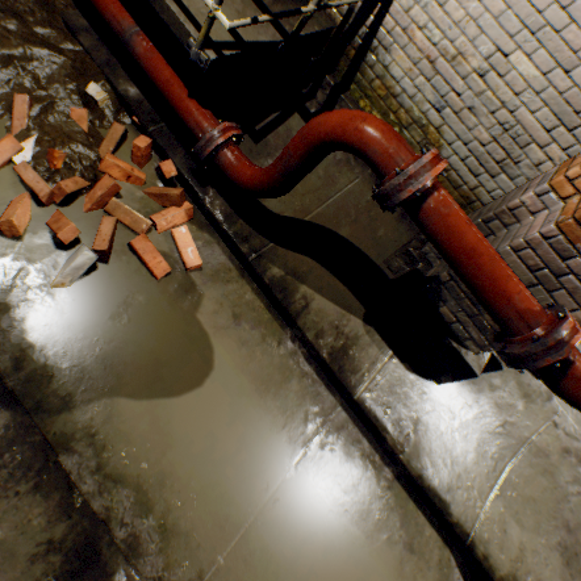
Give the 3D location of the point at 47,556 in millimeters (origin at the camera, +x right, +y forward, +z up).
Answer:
(-1113, 1987, -1197)

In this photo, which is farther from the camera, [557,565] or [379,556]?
[557,565]

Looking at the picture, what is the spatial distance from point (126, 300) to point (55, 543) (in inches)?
50.1

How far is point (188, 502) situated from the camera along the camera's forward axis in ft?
8.22

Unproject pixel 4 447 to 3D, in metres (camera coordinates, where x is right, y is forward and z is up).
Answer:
(-1.37, 2.01, -0.74)

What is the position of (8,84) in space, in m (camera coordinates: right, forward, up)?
(-1.93, 2.58, 1.40)

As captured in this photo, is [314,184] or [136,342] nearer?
[136,342]

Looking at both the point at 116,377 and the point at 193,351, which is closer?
the point at 116,377

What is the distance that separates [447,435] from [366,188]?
80.4 inches

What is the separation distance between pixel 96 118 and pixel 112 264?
3.85 ft

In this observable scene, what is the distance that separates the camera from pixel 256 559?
2616 mm

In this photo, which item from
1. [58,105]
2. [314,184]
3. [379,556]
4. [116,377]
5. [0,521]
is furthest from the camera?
[314,184]

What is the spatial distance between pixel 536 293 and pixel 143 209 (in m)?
2.64

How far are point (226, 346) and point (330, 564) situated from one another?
4.79 feet

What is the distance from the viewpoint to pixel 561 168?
2.68m

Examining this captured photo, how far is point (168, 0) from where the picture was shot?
7.69 ft

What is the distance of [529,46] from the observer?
2.59 m

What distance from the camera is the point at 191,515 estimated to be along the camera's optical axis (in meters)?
2.49

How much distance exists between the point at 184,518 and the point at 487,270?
2085mm

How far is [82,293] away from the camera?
2516 millimetres

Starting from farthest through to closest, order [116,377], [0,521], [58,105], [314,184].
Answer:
[314,184] → [58,105] → [116,377] → [0,521]

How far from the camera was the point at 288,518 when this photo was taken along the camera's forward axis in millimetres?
2788

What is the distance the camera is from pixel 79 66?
286 cm
